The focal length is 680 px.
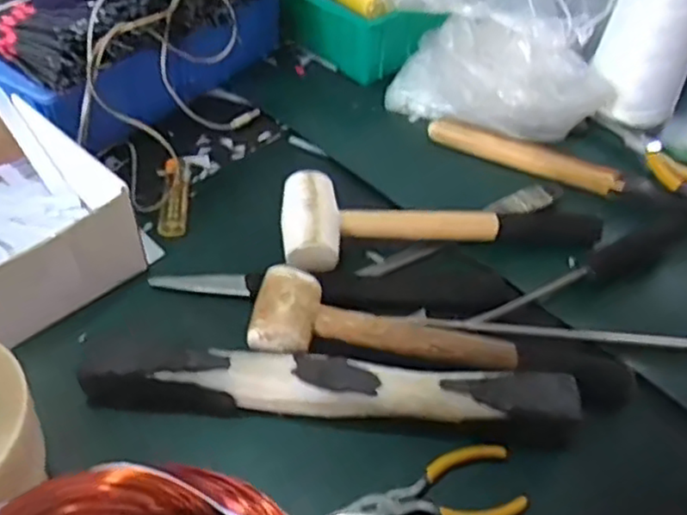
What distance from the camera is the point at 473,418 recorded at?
0.433 metres

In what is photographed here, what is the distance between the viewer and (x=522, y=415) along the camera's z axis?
42.8 cm

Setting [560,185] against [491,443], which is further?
[560,185]

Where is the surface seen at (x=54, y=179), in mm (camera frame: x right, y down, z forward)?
(-236, -64, 560)

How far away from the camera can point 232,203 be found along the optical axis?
0.581 metres

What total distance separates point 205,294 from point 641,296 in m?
0.340

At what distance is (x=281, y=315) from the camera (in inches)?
18.03

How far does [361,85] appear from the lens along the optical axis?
0.726 meters

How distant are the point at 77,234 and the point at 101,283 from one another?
0.133 ft

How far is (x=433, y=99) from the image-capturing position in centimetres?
67.6

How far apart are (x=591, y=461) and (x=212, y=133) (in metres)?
0.443

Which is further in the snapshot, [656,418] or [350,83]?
[350,83]

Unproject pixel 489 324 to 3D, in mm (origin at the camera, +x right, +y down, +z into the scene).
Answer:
(105, 48, 491)

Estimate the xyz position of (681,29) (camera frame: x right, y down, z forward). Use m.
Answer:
(0.321, -0.216, 0.650)

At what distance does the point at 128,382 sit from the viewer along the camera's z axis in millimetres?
434

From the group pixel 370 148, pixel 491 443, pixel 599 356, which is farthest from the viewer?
pixel 370 148

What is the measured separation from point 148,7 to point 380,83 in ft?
0.833

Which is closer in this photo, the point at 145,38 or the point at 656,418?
the point at 656,418

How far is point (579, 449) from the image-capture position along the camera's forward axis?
0.445m

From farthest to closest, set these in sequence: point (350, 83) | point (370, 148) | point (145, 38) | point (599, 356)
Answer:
point (350, 83)
point (370, 148)
point (145, 38)
point (599, 356)

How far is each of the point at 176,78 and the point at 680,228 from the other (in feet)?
1.576

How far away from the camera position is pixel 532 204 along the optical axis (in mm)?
587

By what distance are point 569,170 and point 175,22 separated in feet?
1.225
